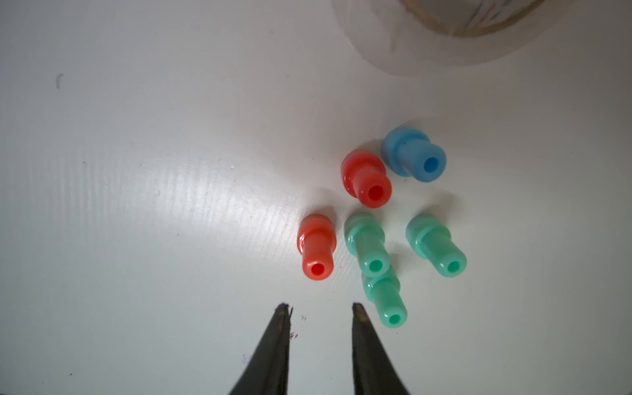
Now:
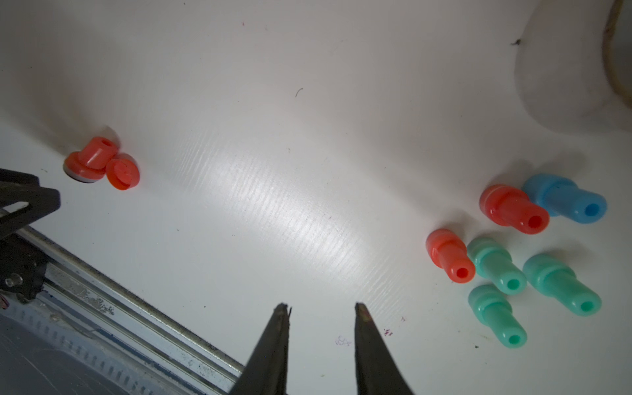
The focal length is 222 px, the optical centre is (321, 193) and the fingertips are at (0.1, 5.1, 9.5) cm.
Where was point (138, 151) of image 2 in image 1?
out of view
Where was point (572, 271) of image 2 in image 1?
[445, 228]
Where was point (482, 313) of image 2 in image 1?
[371, 293]
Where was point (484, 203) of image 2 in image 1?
[342, 176]
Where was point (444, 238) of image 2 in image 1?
[310, 227]
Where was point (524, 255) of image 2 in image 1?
[403, 220]
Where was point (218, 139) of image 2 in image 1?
out of view
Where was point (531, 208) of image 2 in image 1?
[370, 178]
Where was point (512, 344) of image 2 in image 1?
[392, 324]
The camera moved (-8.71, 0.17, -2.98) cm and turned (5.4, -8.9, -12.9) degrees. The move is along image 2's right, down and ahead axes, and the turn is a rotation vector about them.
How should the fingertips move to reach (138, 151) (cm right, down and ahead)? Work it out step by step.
In image 1: out of view, so can't triangulate
Estimated depth ~ 19.4 cm
Right of the camera ~ -16.0 cm
Down from the camera ~ -3.4 cm
Offset = (right, down, depth) - fingertips = (-16.0, -3.4, 19.4) - (0.1, 5.1, 9.5) = (-16.1, -8.5, 9.9) cm
Would closing now pinch that exact spot? no
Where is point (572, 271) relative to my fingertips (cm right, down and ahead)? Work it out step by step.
In image 1: (445, 228)
Lens distortion: small
With the camera's turn undone = (445, 228) rotated by (-5.4, 8.9, 12.9) degrees = (483, 290)
Shift in x = 483 - 572 = -89 px
Pixels from centre = 483 - 321 = 162 px
Depth = (focal length * move right - pixels from centre * move ahead) / shift = (222 * (-8.71) - 162 * (-2.98)) / (-89) = (-1933.62 - (-482.76)) / (-89) = -1450.86 / (-89) = 16.3 cm
Right of the camera ~ 18.5 cm
Down from the camera ~ 5.4 cm
Offset = (right, down, depth) - fingertips = (18.5, 5.4, 16.3) - (0.1, 5.1, 9.5) = (18.4, 0.3, 6.8) cm
Would closing now pinch that exact spot? no
